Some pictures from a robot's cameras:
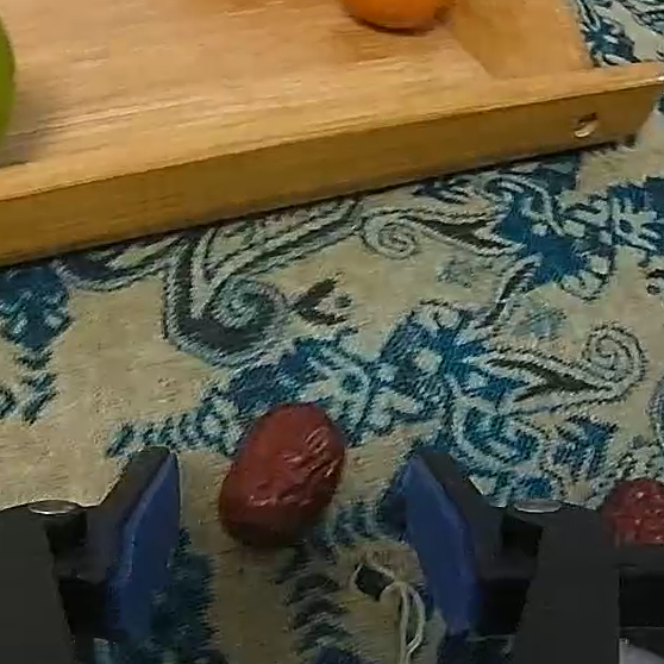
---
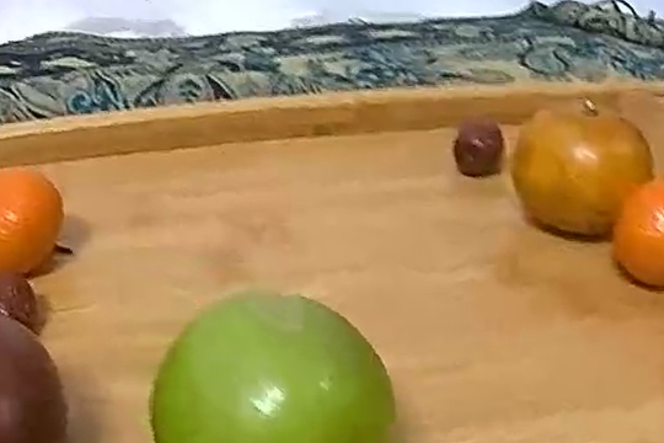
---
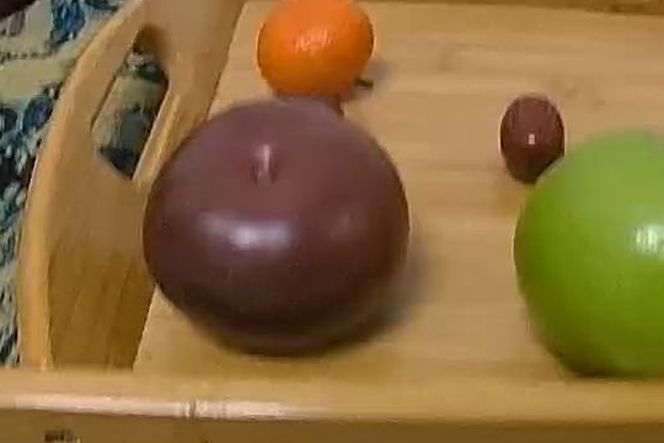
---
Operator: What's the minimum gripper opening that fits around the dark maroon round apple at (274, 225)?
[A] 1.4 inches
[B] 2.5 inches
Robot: [B] 2.5 inches
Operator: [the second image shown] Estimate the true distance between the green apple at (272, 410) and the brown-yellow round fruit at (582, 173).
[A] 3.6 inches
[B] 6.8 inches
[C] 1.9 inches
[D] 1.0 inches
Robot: [B] 6.8 inches
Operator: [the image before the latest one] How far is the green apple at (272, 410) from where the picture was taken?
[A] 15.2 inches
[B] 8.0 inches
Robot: [B] 8.0 inches
